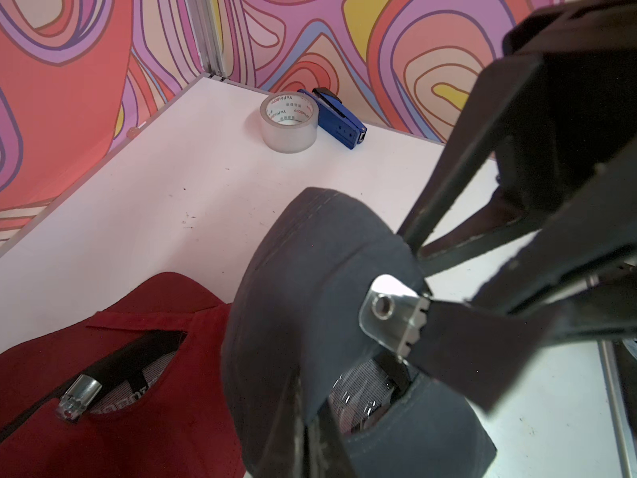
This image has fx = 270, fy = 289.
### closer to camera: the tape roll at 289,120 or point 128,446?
Point 128,446

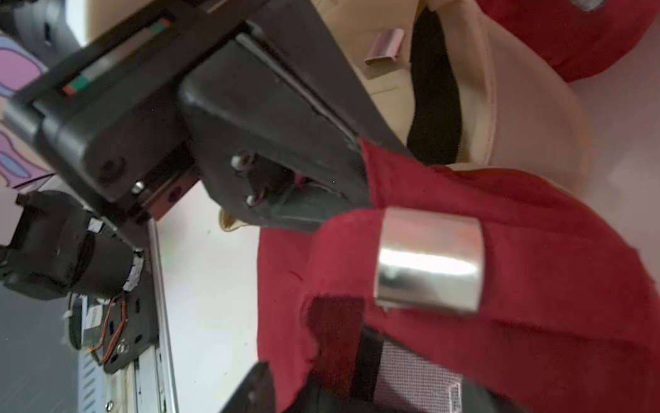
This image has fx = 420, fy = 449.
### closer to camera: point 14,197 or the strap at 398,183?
The strap at 398,183

